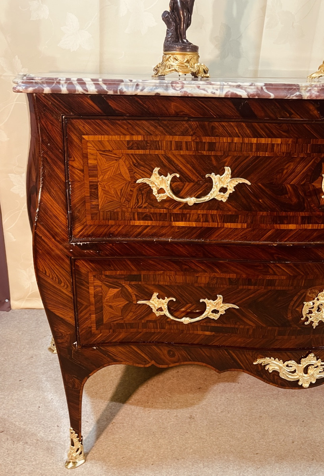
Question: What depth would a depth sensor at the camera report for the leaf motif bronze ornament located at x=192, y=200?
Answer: 1.13 metres

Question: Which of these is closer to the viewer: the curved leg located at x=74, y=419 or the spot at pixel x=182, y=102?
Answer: The spot at pixel x=182, y=102

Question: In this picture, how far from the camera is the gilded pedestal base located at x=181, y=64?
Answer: 1.29 metres

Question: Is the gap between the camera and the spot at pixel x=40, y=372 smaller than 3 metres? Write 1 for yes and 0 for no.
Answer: 1

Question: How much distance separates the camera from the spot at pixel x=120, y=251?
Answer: 1.17 metres

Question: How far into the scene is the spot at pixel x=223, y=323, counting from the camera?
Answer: 1.24 metres

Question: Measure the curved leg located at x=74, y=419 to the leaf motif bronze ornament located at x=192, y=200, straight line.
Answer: 0.60 metres

